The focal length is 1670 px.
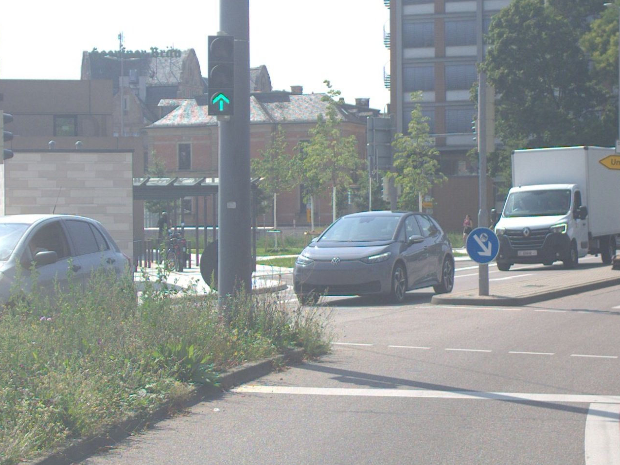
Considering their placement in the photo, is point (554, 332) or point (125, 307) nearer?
point (125, 307)

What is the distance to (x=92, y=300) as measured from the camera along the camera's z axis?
44.9 ft

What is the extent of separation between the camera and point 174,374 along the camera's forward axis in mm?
12833

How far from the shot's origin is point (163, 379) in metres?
12.3

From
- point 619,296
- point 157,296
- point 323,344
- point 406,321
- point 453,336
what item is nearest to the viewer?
point 157,296

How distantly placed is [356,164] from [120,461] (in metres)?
45.3

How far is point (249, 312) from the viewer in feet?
48.9

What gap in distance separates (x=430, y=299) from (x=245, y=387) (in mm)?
13877

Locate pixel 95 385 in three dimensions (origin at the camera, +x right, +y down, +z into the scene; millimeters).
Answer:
(-1431, 1014, 11059)

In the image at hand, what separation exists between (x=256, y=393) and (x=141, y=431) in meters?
2.58

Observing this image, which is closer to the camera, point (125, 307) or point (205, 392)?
point (205, 392)

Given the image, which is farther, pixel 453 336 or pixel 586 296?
pixel 586 296

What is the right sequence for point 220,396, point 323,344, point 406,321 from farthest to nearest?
1. point 406,321
2. point 323,344
3. point 220,396

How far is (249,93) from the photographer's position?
1692 centimetres

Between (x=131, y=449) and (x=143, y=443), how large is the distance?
1.07 ft

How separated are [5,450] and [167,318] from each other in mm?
5369

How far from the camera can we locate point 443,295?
29.2 meters

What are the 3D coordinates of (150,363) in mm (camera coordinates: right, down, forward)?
(-1232, 1005, 12868)

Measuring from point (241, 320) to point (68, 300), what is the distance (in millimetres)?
1917

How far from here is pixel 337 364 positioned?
16.4 metres

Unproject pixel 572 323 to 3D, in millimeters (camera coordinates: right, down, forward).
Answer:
(3550, 1219, 22677)

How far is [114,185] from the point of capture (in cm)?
3517

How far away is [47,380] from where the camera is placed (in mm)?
10068
